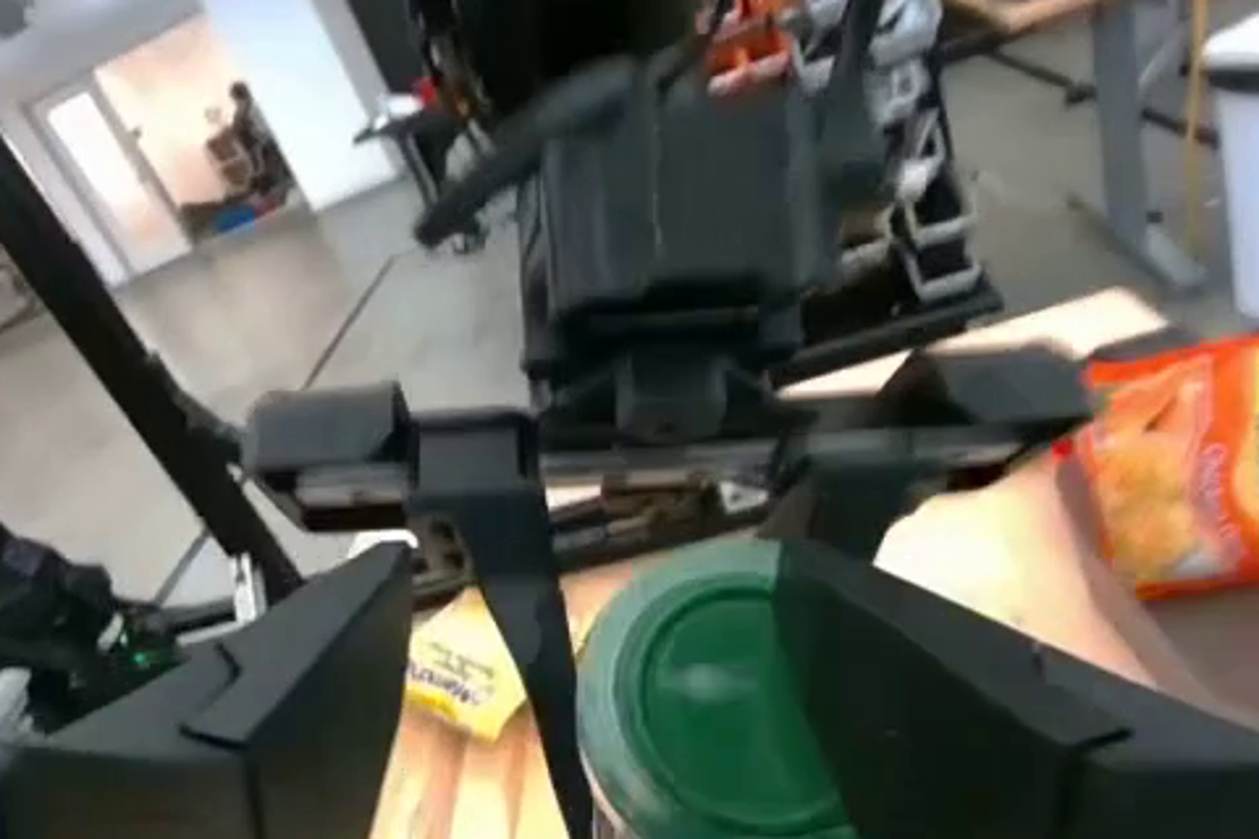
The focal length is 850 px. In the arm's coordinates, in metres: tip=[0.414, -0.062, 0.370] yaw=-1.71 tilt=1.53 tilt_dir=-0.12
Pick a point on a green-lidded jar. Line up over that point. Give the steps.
Green-lidded jar: at (706, 772)
Spot straight below the gripper: (619, 636)
Error right in the image ≈ 0.005 m
Error up in the image ≈ -0.013 m
Image right, in the arm's axes = (cos(yaw), sin(yaw)) = (cos(-1.71), sin(-1.71)) = (-0.139, -0.990)
Image up, in the arm's axes = (-sin(yaw), cos(yaw)) = (0.990, -0.139)
Move = error right · image right + error up · image up = 0.005 · (-0.139, -0.990) + (-0.013) · (0.990, -0.139) = (-0.014, -0.003) m
Goal = tip + move = (0.414, -0.062) + (-0.014, -0.003) = (0.400, -0.065) m
Distance to move = √((-0.014)² + (-0.003)²) = 0.014 m
Lined up before the move (within 0.02 m)? 0.014 < 0.02, so yes
